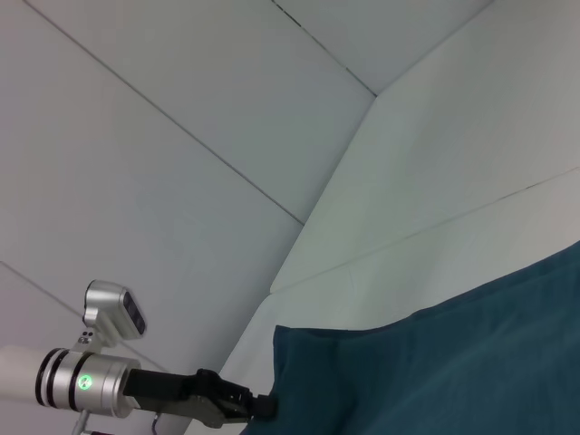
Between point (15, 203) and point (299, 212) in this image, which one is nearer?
point (15, 203)

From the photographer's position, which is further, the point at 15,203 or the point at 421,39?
the point at 421,39

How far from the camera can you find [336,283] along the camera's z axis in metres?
0.78

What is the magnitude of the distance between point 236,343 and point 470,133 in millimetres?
570

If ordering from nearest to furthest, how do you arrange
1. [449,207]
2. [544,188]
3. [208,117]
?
[544,188], [449,207], [208,117]

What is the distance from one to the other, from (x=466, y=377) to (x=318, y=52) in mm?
1001

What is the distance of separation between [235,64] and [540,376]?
0.96 m

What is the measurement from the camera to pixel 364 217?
86.3 centimetres

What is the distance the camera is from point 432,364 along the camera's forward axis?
0.46 metres

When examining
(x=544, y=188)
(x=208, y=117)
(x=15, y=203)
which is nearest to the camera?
(x=544, y=188)

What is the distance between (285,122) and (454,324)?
79.5 centimetres

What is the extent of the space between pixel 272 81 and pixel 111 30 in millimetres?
338

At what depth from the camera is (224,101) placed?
1.13 metres

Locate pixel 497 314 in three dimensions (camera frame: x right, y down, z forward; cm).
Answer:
(15.9, 7.4, 43.3)

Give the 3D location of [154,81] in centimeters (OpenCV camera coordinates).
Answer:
(-27.1, -26.9, 106.9)

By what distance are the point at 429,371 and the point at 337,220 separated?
524mm

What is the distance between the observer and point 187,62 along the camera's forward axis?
43.65 inches

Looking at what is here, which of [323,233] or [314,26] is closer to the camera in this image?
[323,233]

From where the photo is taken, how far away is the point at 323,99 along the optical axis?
1254 mm

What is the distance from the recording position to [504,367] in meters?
0.39

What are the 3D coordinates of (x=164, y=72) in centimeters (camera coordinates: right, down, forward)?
(-25.5, -29.0, 108.2)

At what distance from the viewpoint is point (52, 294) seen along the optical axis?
91.6cm

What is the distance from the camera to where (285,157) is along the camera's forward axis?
117.0 cm
